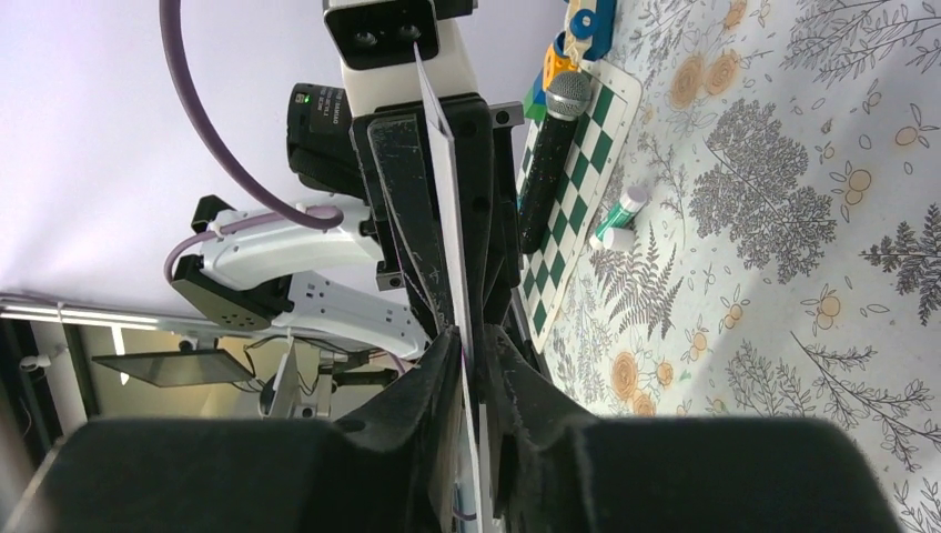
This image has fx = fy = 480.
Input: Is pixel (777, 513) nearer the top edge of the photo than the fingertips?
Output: no
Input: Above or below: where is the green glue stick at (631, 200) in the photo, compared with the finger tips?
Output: above
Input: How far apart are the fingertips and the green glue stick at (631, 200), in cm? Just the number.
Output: 28.9
